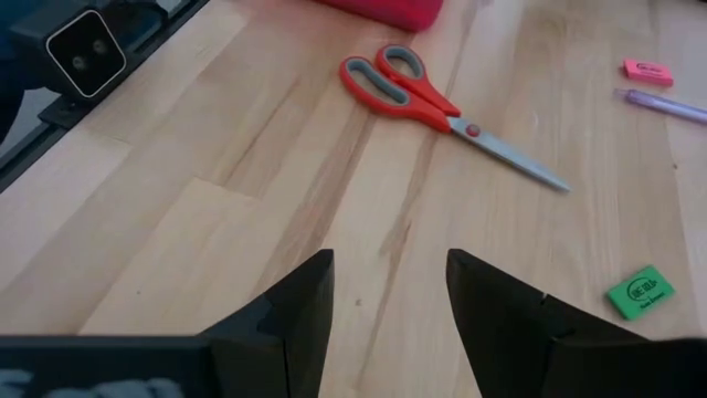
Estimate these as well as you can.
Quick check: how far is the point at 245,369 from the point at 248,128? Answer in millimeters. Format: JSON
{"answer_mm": 230}
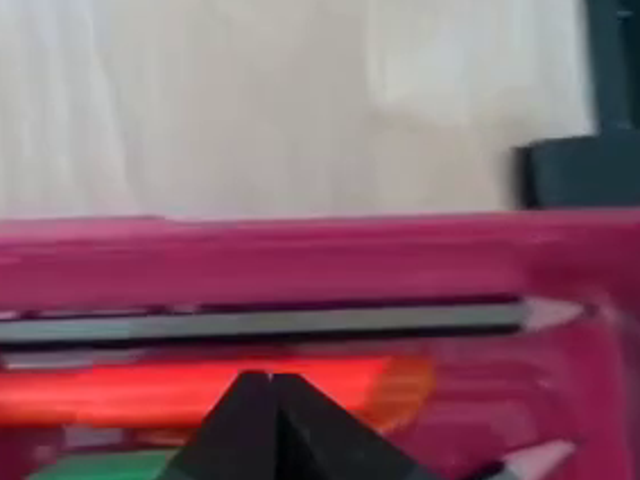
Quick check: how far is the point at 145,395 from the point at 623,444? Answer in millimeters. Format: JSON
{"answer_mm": 91}
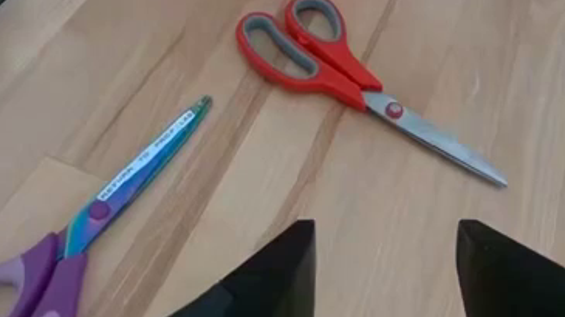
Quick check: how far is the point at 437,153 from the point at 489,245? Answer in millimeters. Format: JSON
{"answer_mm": 217}
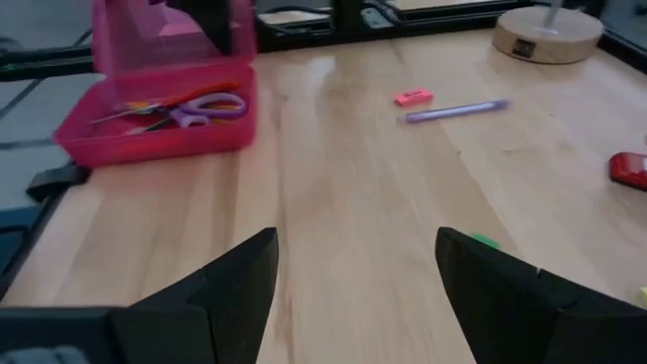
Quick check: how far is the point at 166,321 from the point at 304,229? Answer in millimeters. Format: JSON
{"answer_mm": 248}
